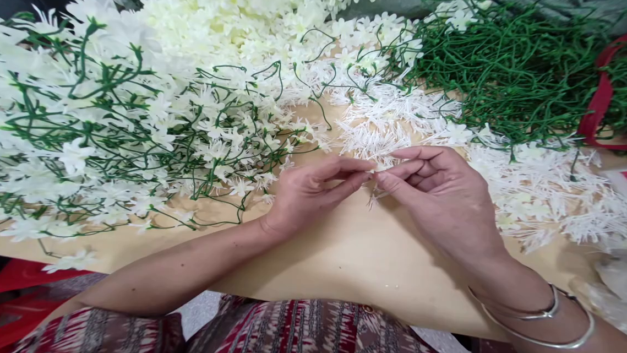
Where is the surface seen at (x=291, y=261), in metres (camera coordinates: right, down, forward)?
(-0.030, 0.146, 0.228)

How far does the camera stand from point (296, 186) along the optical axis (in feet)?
0.53

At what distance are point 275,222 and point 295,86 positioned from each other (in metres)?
0.26

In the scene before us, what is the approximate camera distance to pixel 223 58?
256mm

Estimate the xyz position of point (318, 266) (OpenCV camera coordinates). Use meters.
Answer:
(0.005, 0.153, 0.228)

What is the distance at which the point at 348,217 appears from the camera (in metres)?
0.24

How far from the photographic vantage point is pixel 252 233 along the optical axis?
187mm

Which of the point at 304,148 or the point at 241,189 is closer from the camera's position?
the point at 241,189

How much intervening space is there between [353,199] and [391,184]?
0.08 metres

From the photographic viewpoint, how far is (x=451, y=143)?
0.25m

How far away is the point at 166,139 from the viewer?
0.15 metres

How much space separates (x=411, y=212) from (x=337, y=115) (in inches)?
7.93

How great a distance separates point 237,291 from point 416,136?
1.210 feet

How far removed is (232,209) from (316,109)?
0.767 ft

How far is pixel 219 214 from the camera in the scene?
24.0 centimetres

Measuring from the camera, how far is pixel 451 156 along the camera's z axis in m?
0.17

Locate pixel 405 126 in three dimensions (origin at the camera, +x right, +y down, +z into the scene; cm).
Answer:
(13.1, -9.6, 26.4)

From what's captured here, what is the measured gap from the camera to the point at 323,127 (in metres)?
0.24

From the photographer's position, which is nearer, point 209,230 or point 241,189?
point 241,189

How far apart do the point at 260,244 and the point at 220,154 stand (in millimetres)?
133
